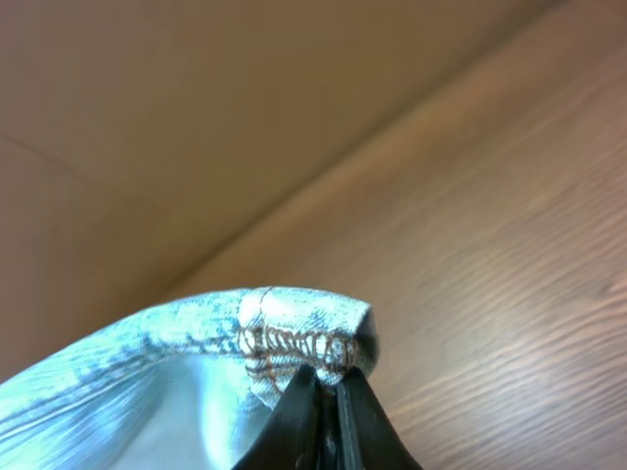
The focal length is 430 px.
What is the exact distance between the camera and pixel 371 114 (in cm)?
64.5

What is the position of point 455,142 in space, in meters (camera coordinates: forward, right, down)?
(0.589, 0.200, -0.130)

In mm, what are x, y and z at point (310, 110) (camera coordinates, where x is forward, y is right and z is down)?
(599, -4, -177)

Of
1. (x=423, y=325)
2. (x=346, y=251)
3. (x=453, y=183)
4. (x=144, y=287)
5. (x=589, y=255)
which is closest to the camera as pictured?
(x=589, y=255)

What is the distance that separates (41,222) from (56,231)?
0.03 m

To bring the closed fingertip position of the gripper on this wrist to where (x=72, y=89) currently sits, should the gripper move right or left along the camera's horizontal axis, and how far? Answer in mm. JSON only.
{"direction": "left", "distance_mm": 263}

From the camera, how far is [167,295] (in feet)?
2.59

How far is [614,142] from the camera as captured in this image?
47.0 centimetres

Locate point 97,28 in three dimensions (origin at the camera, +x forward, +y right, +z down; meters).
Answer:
(0.425, -0.215, -0.206)

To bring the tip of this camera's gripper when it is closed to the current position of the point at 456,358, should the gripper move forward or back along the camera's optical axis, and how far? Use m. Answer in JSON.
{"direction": "forward", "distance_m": 0.370}

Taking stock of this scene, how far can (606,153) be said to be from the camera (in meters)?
0.47

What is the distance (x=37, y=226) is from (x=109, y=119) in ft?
0.66

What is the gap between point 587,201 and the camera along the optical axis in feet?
1.50

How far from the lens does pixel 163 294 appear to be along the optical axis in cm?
79.6

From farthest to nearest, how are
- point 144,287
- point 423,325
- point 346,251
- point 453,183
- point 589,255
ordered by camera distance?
point 144,287 > point 346,251 > point 453,183 > point 423,325 > point 589,255

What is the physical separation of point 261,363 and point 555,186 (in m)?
0.49

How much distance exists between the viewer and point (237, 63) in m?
0.51

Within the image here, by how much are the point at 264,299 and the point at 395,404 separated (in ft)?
1.41

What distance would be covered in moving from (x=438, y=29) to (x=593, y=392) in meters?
0.48

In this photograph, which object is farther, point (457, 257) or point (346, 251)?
point (346, 251)

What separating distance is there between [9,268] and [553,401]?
720 millimetres

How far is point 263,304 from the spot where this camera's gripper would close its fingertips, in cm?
2.5

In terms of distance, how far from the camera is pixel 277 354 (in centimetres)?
10.6

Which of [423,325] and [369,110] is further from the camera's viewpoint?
[369,110]

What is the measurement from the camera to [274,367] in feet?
0.35

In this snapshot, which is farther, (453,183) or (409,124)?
(409,124)

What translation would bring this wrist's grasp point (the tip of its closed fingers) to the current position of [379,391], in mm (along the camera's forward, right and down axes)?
(402, 75, 150)
